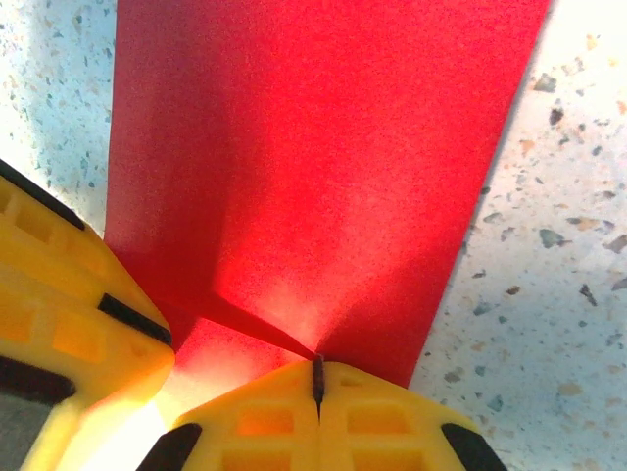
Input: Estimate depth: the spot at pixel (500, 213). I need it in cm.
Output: About 7.1 cm from the camera.
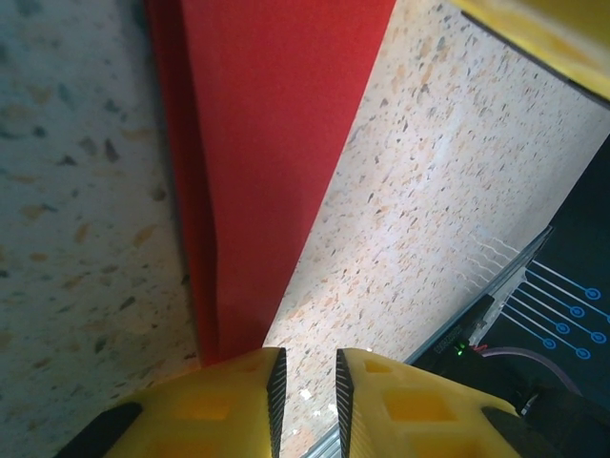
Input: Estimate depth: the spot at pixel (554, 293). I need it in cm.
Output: About 55.3 cm from the camera.
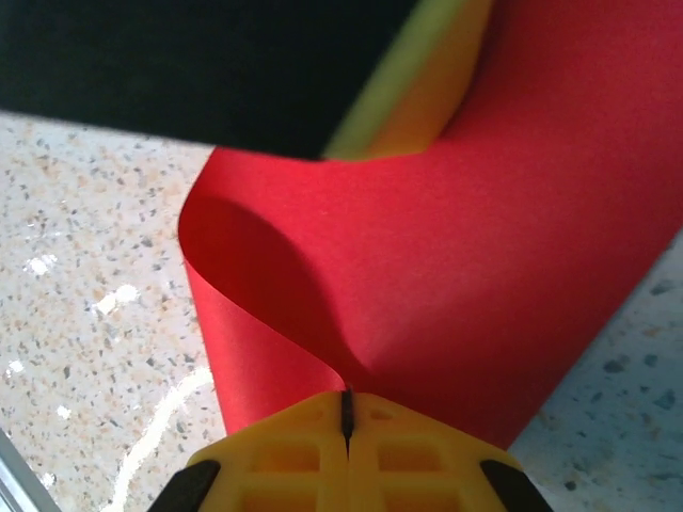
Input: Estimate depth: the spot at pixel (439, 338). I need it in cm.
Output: About 9.1 cm from the camera.
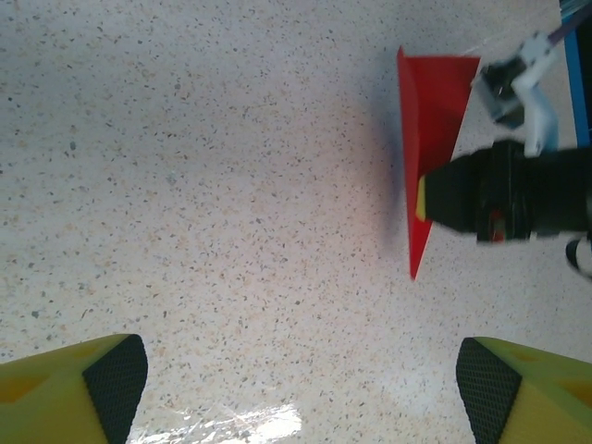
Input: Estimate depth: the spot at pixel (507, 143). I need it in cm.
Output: About 22.1 cm from the camera.
